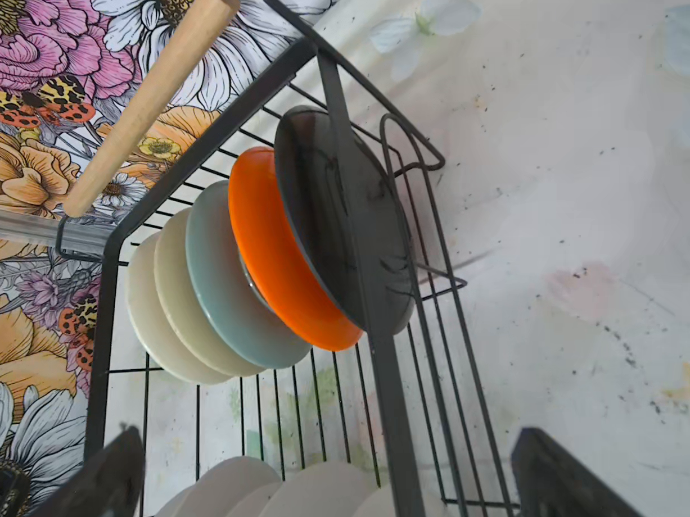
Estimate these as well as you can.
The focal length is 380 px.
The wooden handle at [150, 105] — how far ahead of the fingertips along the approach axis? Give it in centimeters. That'd be 18.7 centimeters.
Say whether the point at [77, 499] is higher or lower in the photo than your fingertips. In the photo, the point at [77, 499] appears lower than the fingertips.
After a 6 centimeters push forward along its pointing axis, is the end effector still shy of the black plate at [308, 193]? yes
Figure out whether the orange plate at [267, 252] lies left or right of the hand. My answer: left.
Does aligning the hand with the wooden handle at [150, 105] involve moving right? no
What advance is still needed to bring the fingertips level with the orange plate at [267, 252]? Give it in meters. It's 0.115 meters.
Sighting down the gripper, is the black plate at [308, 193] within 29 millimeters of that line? yes
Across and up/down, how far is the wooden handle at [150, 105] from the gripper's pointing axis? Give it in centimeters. Move 11.0 centimeters left and 4.8 centimeters up.
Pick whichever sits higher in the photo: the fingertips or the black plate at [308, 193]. In the photo, the black plate at [308, 193] appears higher than the fingertips.
